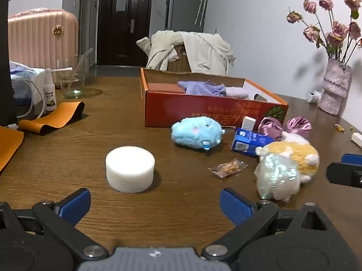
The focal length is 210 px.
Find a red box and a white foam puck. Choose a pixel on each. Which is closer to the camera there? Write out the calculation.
Red box: at (213, 108), depth ≈ 38.8 cm
White foam puck: at (130, 168), depth ≈ 23.4 cm
Depths: 23.4 < 38.8
Closer: white foam puck
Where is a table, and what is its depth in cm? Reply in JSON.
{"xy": [112, 131], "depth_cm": 37.2}
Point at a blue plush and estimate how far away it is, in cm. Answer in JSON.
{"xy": [196, 132], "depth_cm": 32.5}
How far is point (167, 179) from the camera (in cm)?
27.0
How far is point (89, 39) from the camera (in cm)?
381.5
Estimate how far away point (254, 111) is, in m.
0.399
